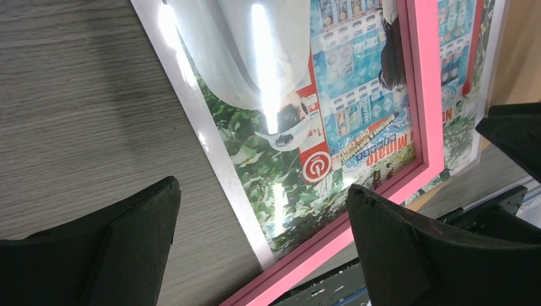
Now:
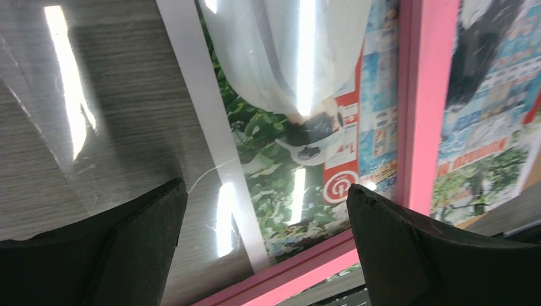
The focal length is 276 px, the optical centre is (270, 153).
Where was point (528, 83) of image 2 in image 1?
[456, 60]
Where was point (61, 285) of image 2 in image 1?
on the gripper
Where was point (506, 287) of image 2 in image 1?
on the gripper
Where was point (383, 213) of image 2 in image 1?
on the gripper
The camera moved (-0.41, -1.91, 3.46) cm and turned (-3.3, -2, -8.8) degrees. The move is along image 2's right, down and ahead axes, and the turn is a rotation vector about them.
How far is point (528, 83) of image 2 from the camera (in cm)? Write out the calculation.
In image 1: (456, 60)
Lens distortion: small
Corrected for the turn = (456, 60) rotated by (3.3, 2, 8.8) degrees = (488, 71)
Shift in x = 488 - 528 = -40 px
Pixels from centre = 488 - 270 = 218 px
Depth = (focal length * move right - pixels from centre * move ahead) / shift = (276 * (-0.41) - 218 * 3.46) / (-40) = (-113.16 - 754.28) / (-40) = -867.44 / (-40) = 21.7 cm
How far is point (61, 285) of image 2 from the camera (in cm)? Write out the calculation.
In image 1: it moves with the camera, so can't triangulate
Estimated depth ~ 6.1 cm
